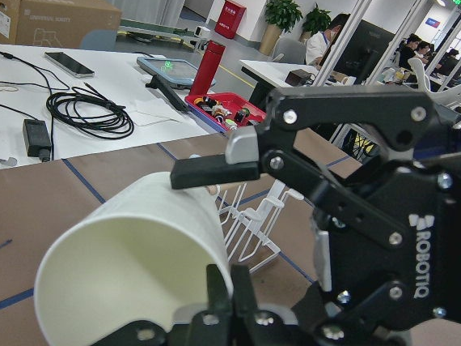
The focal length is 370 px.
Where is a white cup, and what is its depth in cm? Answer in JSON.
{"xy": [131, 262], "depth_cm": 19.0}
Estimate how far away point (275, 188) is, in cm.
67.2
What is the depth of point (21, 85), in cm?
101.8
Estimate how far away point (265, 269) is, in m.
0.655
